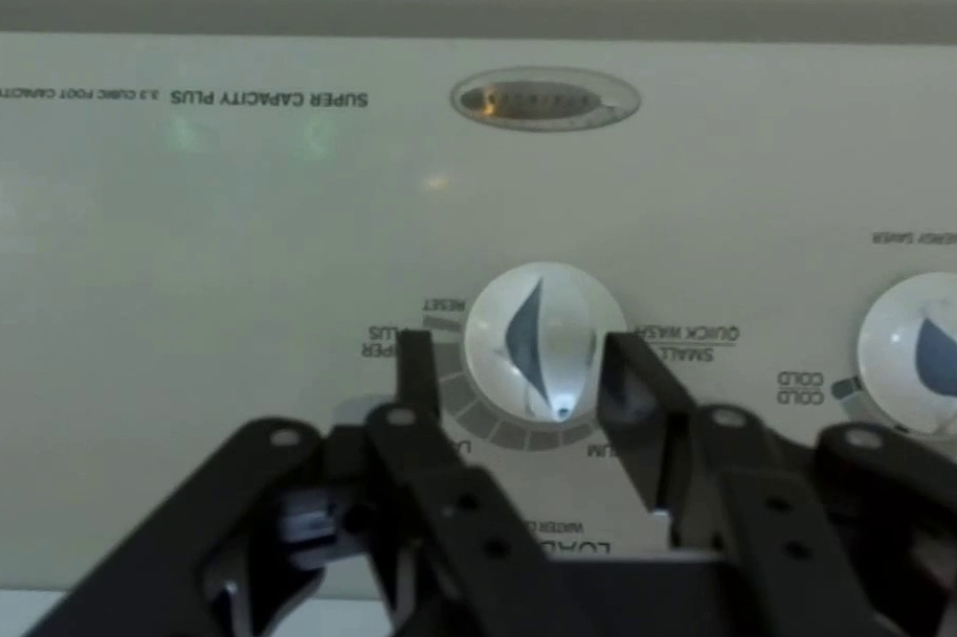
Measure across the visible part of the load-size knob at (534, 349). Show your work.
True span ≈ 3.9 cm
Opposite edges: (508, 415), (568, 265)
Span in pixels = sqrt((568 - 508)^2 + (415 - 265)^2) = 162 px
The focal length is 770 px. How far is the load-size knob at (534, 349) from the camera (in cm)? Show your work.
Depth = focal length * true span / span in pixels = 770 * 3.9 / 162 = 18.5 cm
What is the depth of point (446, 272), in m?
0.194
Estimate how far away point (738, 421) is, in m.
0.125
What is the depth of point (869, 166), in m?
0.196
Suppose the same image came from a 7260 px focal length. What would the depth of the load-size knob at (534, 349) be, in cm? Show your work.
Depth = focal length * true span / span in pixels = 7260 * 3.9 / 162 = 174.8 cm
